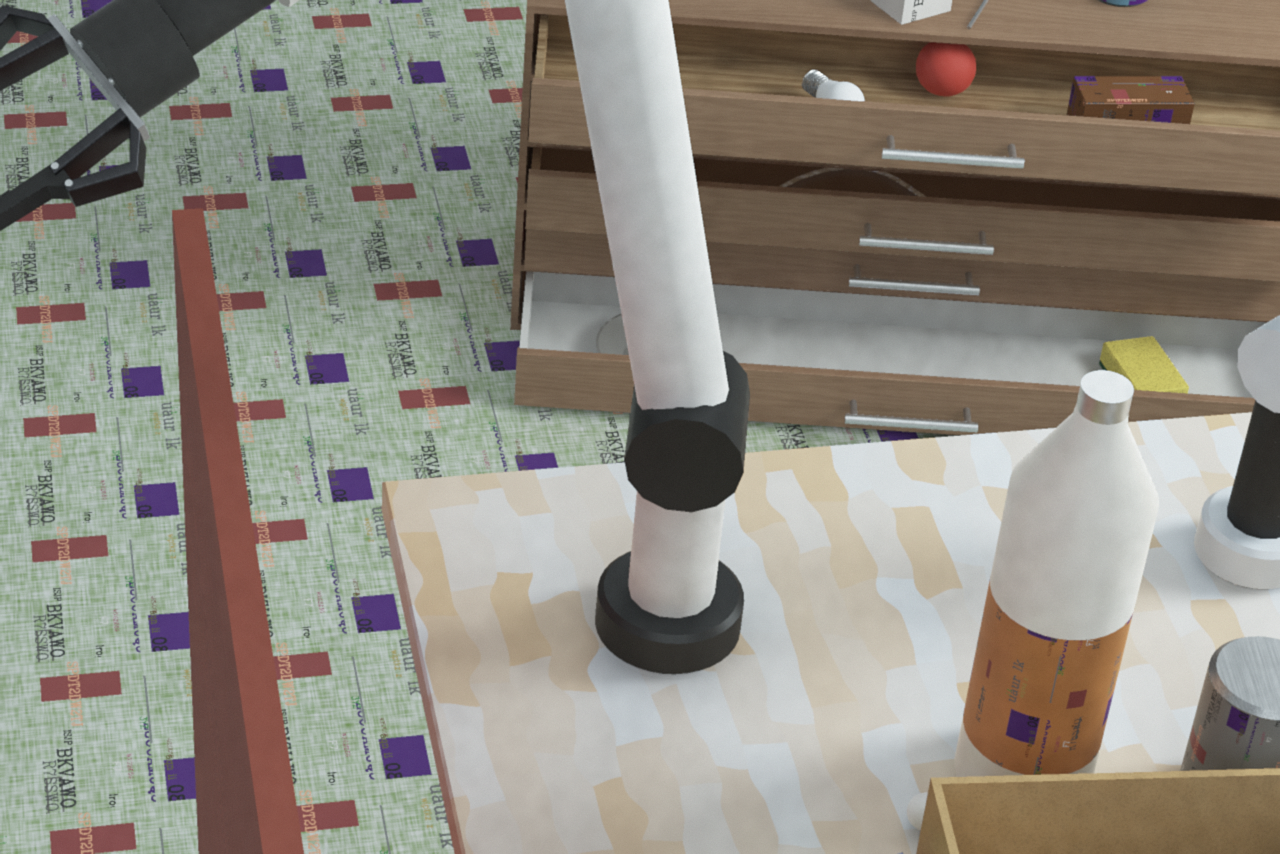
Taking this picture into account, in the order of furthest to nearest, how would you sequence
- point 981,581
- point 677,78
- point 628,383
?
1. point 628,383
2. point 981,581
3. point 677,78

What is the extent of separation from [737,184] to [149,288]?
2.347ft

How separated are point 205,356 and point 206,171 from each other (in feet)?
5.99

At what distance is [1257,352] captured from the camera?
184.8 centimetres

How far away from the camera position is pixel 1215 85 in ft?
10.19

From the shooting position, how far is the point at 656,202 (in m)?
1.63

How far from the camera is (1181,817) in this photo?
171.1 cm

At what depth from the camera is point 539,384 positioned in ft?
10.22

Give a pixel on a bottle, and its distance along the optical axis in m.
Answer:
(1060, 594), 1.638 m

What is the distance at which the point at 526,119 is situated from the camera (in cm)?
308.1

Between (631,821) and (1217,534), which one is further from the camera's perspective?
(1217,534)

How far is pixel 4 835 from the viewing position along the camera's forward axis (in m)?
2.60

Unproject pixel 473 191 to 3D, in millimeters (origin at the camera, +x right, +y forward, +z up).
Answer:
(-207, 3479, 292)

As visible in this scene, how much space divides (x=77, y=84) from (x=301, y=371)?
670mm

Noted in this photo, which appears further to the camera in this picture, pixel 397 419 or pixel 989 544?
pixel 397 419

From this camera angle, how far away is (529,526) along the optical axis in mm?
1943

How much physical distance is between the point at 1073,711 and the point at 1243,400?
1488 millimetres

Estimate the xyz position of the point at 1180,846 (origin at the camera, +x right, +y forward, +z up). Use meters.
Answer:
(0.333, 1.728, -0.259)
